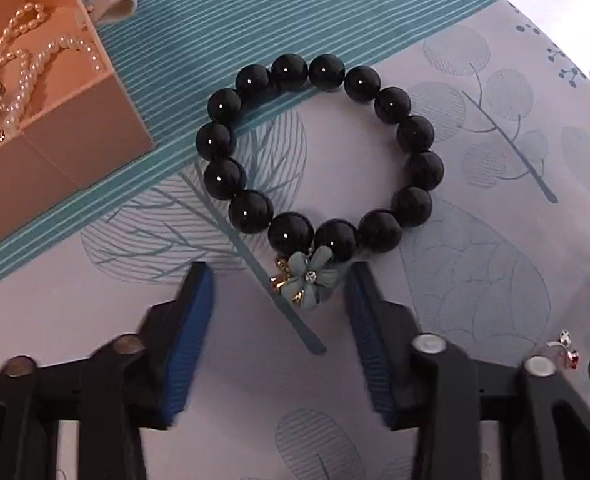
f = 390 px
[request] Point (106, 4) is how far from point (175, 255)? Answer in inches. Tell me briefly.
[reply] Roughly 4.4in.
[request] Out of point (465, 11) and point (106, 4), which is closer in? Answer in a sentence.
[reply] That would be point (106, 4).
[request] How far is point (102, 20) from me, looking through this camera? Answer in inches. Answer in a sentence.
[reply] It's about 5.2in away.
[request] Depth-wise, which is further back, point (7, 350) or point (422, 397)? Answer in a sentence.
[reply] Point (7, 350) sits farther back.
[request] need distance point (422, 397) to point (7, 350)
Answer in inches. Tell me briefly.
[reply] Just about 5.8in.
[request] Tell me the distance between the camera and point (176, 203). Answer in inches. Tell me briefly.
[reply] Somewhere near 5.5in.
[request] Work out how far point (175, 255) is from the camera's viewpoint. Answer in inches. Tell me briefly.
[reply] Looks like 5.3in.
